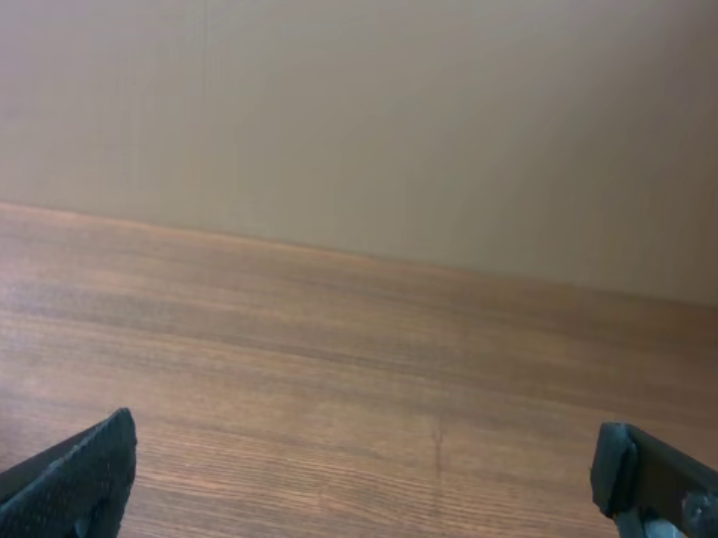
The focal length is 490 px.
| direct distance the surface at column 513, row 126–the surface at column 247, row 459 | 0.456 meters |
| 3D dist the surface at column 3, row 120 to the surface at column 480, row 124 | 0.575 meters |
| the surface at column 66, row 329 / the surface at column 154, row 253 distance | 0.163 meters |
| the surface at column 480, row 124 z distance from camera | 0.561 meters |
